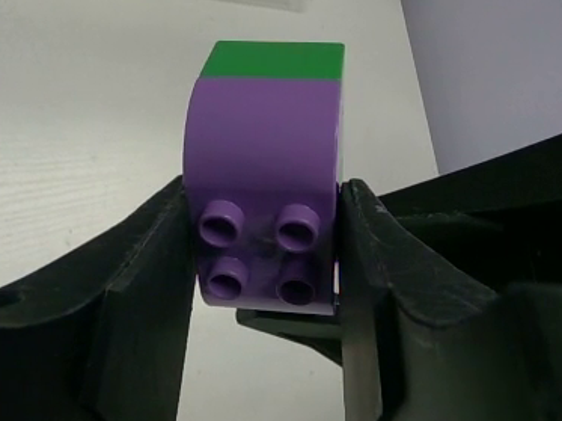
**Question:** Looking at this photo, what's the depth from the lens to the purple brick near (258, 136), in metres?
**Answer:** 0.112 metres.

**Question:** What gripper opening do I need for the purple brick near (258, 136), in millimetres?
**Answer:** 29 millimetres.

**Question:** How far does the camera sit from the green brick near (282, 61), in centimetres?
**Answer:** 12.5 centimetres.

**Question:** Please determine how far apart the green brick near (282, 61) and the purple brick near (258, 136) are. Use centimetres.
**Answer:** 2.1 centimetres.

